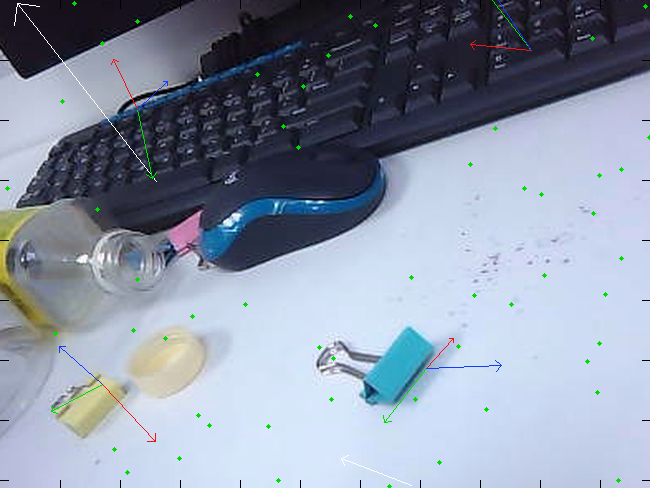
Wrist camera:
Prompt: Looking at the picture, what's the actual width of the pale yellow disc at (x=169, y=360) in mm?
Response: 33 millimetres

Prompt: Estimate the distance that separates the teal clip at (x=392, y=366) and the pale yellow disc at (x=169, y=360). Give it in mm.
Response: 115 millimetres

